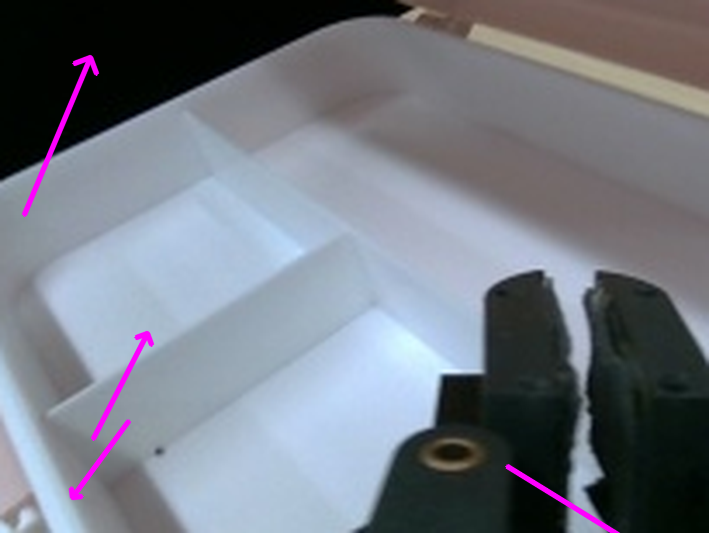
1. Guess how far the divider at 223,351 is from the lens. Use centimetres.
20.0 centimetres
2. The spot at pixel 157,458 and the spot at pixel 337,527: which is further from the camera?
the spot at pixel 157,458
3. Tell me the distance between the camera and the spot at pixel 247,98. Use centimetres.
27.9 centimetres
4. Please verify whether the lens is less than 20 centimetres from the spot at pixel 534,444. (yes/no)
yes
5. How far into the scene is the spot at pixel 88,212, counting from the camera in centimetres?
26.9 centimetres
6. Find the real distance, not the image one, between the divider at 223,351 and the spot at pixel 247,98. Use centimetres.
11.3 centimetres
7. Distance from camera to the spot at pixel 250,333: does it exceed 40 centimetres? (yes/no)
no
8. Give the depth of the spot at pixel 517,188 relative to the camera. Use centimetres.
22.6 centimetres
